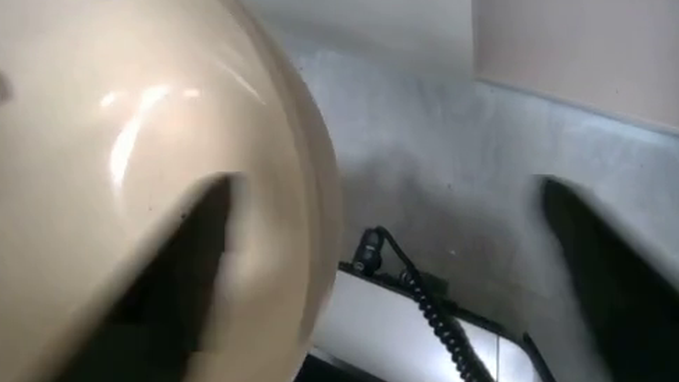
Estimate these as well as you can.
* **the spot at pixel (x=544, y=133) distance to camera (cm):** 66.4
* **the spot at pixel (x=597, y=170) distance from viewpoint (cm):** 64.0
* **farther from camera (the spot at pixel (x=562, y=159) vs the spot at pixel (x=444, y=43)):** spot at pixel (x=562, y=159)
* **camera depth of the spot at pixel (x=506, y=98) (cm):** 68.6
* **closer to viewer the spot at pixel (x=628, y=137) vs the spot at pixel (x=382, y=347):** spot at pixel (x=382, y=347)
